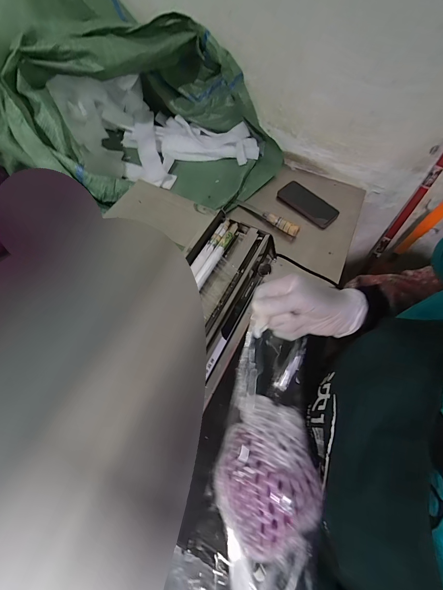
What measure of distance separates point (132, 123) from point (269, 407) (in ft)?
2.81

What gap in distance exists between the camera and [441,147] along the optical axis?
0.67 metres

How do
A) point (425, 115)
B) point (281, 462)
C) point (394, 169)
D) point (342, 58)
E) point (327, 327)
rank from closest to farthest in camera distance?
1. point (281, 462)
2. point (327, 327)
3. point (342, 58)
4. point (425, 115)
5. point (394, 169)

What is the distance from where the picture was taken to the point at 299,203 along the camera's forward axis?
75.4cm

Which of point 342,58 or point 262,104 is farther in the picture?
point 262,104

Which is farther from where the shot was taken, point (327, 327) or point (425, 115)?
point (425, 115)

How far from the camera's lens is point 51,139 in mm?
545

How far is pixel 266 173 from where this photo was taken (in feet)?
2.67

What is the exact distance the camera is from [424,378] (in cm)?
25.1

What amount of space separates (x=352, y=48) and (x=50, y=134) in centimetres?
59.8

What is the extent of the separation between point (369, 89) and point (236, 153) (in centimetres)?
33.4

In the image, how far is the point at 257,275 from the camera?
20.30 inches

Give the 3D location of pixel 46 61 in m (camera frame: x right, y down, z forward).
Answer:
(-0.324, -0.433, 0.540)

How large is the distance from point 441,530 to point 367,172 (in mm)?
806

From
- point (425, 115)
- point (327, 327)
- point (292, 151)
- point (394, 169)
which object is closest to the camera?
point (327, 327)

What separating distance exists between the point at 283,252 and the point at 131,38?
553 mm

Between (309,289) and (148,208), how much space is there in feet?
1.07

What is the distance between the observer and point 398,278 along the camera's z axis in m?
0.39

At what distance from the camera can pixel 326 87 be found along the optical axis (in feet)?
2.19

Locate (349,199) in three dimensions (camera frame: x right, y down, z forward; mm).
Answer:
(343, -256, 779)

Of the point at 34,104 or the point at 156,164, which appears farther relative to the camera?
the point at 156,164

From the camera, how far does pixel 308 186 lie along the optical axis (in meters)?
0.79

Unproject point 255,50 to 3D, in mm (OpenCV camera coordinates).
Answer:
(82, -583, 695)
